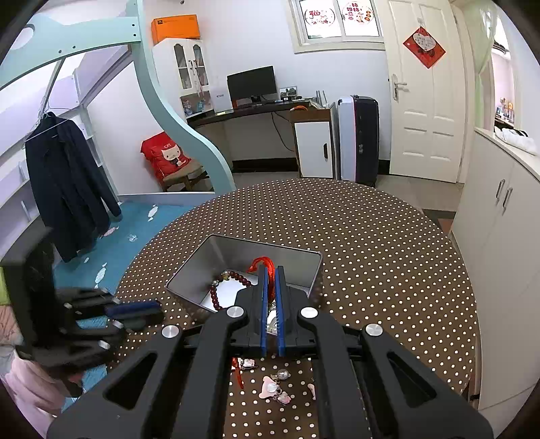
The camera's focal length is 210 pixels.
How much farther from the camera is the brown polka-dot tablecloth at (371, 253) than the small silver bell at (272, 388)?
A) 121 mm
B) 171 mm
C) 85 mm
A

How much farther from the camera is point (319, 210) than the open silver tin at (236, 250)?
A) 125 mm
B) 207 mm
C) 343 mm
A

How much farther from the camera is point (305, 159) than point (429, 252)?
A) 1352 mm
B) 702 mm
A

